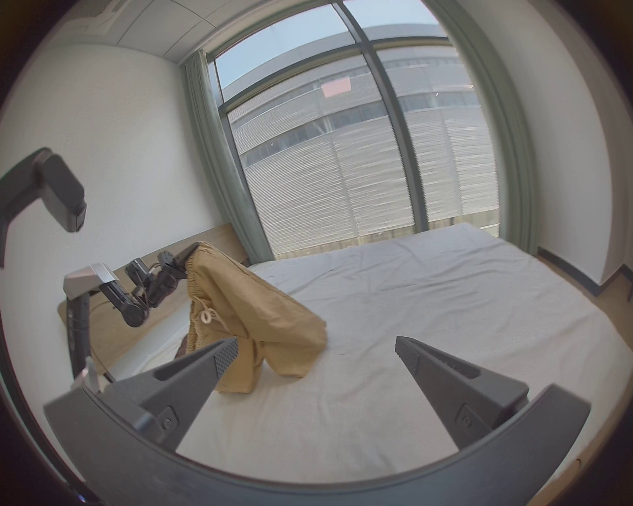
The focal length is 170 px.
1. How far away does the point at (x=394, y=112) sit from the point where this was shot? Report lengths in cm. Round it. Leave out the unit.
94
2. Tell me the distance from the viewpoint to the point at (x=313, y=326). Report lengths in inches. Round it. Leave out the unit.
19
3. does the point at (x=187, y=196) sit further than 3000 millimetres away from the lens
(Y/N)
N.
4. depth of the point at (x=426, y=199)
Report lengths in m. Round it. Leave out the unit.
1.14
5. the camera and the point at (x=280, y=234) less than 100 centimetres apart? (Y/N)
N.
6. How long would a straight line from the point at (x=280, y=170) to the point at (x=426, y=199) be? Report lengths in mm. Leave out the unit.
1250
